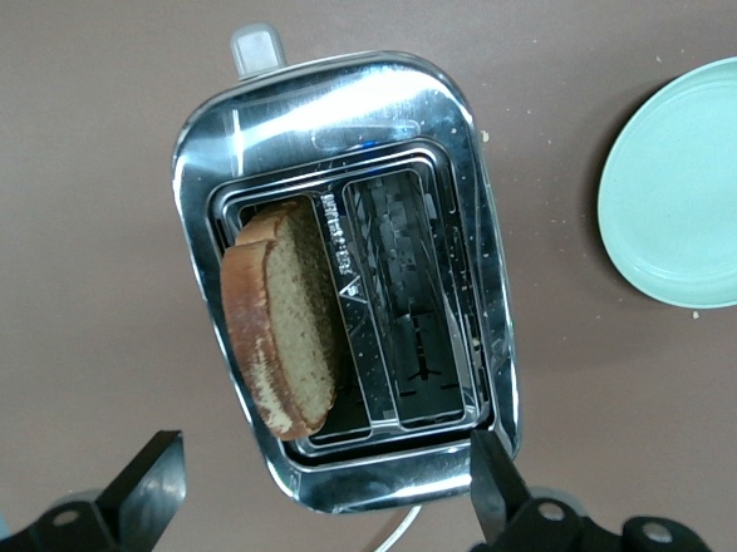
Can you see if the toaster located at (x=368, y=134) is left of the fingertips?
no
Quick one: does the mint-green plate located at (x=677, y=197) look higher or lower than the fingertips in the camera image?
higher
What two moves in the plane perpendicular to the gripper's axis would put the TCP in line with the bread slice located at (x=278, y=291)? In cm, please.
left: 2.6cm, up: 4.2cm
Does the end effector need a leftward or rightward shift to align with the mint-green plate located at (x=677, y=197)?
right
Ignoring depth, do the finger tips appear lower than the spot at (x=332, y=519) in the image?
no
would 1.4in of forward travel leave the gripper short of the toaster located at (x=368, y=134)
yes
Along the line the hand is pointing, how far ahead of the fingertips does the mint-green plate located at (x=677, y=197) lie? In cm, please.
24.6cm
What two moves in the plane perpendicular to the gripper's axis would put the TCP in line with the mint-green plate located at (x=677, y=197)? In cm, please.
right: 27.4cm, up: 9.0cm
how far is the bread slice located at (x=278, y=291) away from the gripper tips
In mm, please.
73mm
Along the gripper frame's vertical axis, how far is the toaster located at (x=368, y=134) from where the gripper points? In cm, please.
up: 11.2cm
